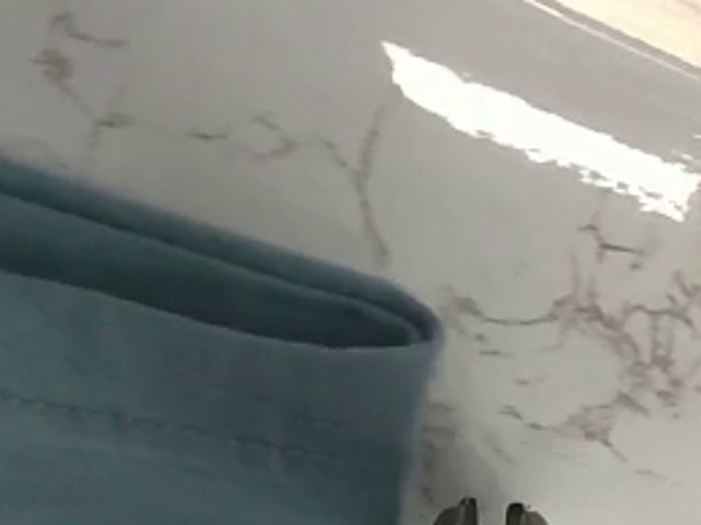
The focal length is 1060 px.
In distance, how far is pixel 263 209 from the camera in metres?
0.14

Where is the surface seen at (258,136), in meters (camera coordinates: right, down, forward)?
(-0.011, -0.015, 0.138)

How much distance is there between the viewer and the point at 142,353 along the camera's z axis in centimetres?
14.0

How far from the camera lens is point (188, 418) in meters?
0.14

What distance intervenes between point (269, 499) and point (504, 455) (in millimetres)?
34

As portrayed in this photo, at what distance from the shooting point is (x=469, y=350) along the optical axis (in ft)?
0.48

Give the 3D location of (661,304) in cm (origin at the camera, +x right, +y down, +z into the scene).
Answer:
(4.4, 0.6, 14.7)

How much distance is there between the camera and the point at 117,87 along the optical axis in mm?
135

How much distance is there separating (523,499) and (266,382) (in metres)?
0.04

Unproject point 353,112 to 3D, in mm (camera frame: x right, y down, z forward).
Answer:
(1, -19, 138)

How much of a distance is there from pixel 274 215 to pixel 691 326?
0.200ft

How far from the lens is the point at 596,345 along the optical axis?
0.15 meters

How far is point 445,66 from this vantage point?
0.14 m

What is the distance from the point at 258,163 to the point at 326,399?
1.24 inches

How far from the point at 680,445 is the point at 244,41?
0.08 m

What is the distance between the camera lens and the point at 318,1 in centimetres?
13.4

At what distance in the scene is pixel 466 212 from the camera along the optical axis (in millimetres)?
142

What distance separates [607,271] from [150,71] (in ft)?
0.21
